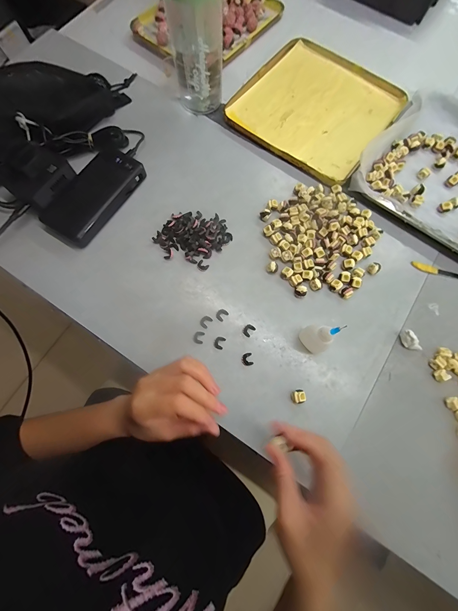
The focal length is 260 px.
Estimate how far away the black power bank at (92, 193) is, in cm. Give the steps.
Edges: (128, 156), (57, 235)
Actual span ≈ 16.0 cm
Span in the image = sqrt((128 - 57)^2 + (235 - 156)^2) = 106 px
Depth = focal length * actual span / span in the image = 260 * 16.0 / 106 = 39.2 cm
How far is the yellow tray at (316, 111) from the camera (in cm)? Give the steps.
Edges: (236, 91), (359, 162)
Actual span ≈ 24.6 cm
Span in the image = sqrt((359 - 236)^2 + (162 - 91)^2) = 142 px
Depth = focal length * actual span / span in the image = 260 * 24.6 / 142 = 45.0 cm
